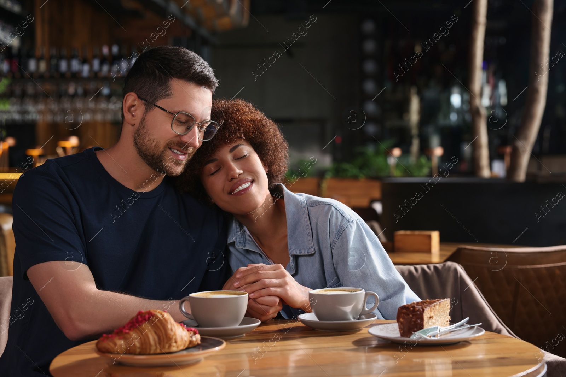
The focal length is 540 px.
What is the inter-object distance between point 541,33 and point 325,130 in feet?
23.5

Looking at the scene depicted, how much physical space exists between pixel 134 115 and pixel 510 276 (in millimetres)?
1499

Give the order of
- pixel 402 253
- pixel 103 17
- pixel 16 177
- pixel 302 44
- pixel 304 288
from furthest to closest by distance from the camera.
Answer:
pixel 302 44, pixel 103 17, pixel 16 177, pixel 402 253, pixel 304 288

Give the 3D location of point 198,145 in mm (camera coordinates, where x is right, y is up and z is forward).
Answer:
(-248, 127, 1602)

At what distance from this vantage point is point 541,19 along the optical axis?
432cm

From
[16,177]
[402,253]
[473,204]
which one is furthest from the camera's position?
[16,177]

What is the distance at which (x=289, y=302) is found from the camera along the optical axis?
135cm

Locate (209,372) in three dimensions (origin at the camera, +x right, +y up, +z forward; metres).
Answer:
(-0.12, -0.31, 0.90)

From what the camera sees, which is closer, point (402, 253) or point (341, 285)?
point (341, 285)

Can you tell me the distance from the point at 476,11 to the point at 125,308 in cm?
448

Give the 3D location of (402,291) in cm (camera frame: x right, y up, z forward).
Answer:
(32, -28, 145)

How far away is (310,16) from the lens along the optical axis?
10.1 meters

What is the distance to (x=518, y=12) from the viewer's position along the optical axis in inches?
383

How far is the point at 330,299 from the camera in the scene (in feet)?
3.84

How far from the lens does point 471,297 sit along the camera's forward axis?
1.65 metres

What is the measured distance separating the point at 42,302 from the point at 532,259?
1.69 m

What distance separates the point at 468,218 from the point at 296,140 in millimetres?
7832

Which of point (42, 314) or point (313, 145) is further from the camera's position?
point (313, 145)

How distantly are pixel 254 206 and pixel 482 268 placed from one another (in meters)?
0.95

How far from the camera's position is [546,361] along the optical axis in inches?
51.6

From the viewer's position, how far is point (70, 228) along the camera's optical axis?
4.62 ft

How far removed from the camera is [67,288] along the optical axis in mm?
1262

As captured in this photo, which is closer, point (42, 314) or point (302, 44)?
point (42, 314)
